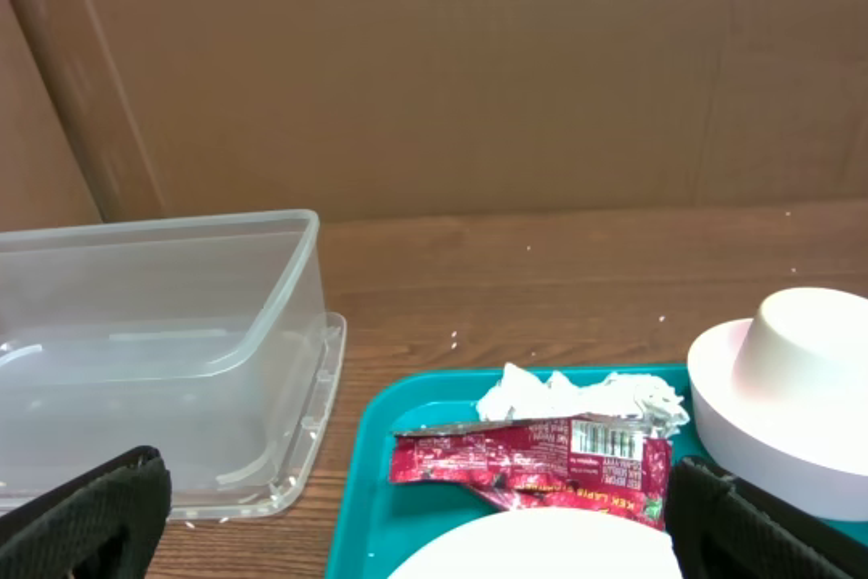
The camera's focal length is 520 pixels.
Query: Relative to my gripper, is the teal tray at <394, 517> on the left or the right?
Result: Left
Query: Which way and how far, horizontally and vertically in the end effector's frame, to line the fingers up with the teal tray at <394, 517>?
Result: 13 mm to the left and 157 mm down
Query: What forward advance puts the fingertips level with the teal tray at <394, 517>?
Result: 125 mm
